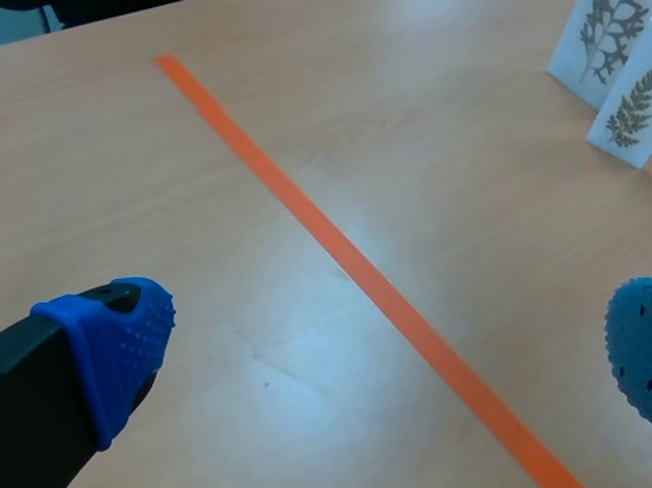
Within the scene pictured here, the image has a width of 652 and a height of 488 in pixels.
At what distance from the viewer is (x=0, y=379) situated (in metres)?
0.073

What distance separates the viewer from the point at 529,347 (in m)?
0.346

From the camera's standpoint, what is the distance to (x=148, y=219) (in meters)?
0.401

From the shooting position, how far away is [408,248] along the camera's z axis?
0.395 m

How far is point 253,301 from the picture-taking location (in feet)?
1.181

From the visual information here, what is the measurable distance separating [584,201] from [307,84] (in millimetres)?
264

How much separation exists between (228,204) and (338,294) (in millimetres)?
114

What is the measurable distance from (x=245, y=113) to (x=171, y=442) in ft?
0.952

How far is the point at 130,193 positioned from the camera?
41.7 centimetres

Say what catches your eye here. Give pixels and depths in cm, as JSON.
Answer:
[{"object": "fern frond", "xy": [645, 89], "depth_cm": 43.9}, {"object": "branching leaf", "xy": [624, 9], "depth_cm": 48.0}]

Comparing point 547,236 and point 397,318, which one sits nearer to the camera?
point 397,318

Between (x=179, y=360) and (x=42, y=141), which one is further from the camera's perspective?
(x=42, y=141)

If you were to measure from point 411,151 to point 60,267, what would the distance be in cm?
28.1

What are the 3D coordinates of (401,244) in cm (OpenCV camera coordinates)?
(5.5, 0.1, 39.7)

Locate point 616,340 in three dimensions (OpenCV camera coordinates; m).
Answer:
(0.057, 0.019, 0.104)

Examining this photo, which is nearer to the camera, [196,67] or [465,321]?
[465,321]

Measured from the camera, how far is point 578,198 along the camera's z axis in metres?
0.438

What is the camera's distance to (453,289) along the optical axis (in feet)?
1.224
